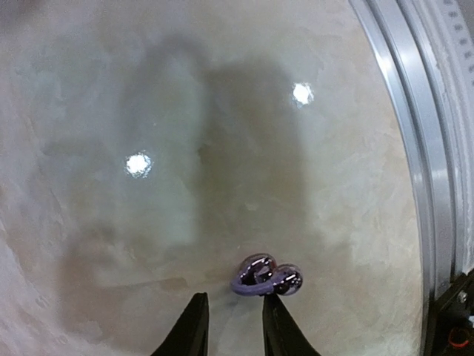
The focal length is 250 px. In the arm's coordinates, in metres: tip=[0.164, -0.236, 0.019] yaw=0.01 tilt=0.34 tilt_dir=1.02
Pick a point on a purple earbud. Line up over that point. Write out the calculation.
Purple earbud: pixel (261, 277)
Where the gripper would land: (228, 282)
Gap right in the image ≈ 0.014 m
Gap up in the image ≈ 0.005 m
Image right, in the arm's axes = (cos(yaw), sin(yaw)) = (cos(0.01), sin(0.01)) = (1.000, 0.010)
Image up, in the arm's axes = (-sin(yaw), cos(yaw)) = (-0.010, 1.000)
Move = gap right × image right + gap up × image up = 0.014 × (1.000, 0.010) + 0.005 × (-0.010, 1.000) = (0.014, 0.005) m
Goal = tip + move = (0.164, -0.236) + (0.014, 0.005) = (0.178, -0.231) m
Distance to move = √(0.014² + 0.005²) = 0.015 m
Lined up before moving (within 0.02 m)? 0.015 < 0.02, so yes
